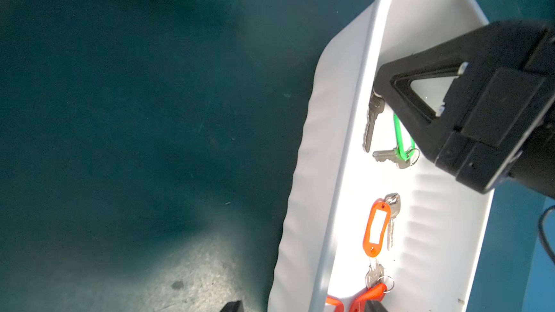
The approach-axis offset between the TCP and the white storage box at (424,9) is 6.9 centimetres.
In end-effector coordinates, the vertical delta from the gripper's pointing axis to the white storage box at (424,9) is 11.0 centimetres up.
In the left-right direction, the white storage box at (424,9) is displaced from the claw by 6.0 centimetres right.
